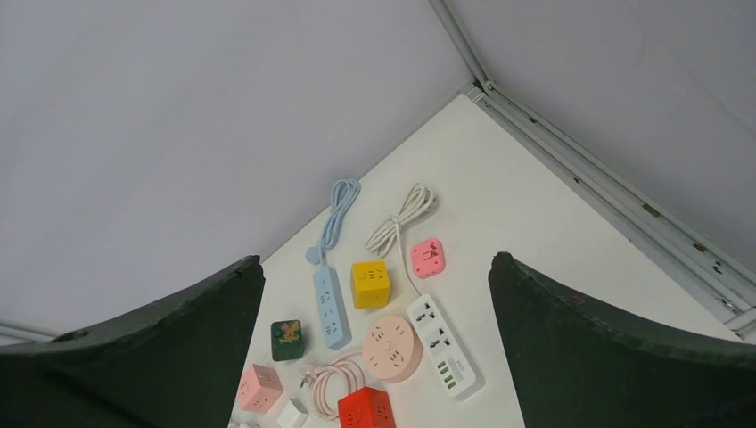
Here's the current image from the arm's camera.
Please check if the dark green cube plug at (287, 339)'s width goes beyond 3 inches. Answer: no
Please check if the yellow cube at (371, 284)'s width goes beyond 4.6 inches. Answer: no
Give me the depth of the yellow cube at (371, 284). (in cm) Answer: 65.6
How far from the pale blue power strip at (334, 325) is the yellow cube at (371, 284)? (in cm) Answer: 12.0
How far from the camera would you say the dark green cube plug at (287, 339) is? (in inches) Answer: 28.5
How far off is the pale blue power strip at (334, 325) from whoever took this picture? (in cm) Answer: 70.7
